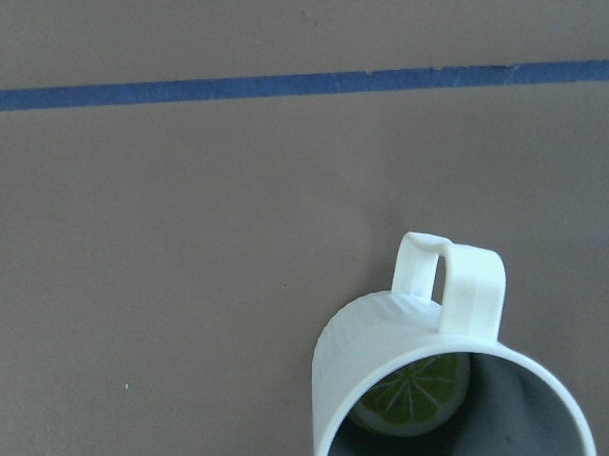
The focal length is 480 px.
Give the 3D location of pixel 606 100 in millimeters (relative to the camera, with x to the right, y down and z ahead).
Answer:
(145, -62, 230)

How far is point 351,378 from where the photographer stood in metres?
0.164

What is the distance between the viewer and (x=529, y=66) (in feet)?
0.751

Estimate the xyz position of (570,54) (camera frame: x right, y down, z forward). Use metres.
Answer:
(0.127, -0.083, 0.229)

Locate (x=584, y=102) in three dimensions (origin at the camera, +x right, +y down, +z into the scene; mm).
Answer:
(135, -61, 230)

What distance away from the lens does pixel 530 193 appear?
232 mm

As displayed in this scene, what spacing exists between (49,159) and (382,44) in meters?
0.167

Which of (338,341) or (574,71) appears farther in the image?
(574,71)

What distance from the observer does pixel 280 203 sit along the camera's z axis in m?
0.230

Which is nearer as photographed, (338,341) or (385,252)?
(338,341)

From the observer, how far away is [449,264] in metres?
0.151

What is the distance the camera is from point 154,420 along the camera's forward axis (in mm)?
235

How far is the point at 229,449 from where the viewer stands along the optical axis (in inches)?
9.31

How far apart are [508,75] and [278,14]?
0.113 m

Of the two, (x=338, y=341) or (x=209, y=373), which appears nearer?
(x=338, y=341)

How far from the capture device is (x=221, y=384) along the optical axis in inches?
9.24

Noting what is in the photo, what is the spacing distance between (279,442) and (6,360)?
0.139 meters

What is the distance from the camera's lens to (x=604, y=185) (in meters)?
0.232

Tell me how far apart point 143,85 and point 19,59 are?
60 mm

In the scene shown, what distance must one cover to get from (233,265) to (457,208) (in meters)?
0.111

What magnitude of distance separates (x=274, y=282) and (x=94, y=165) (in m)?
0.103
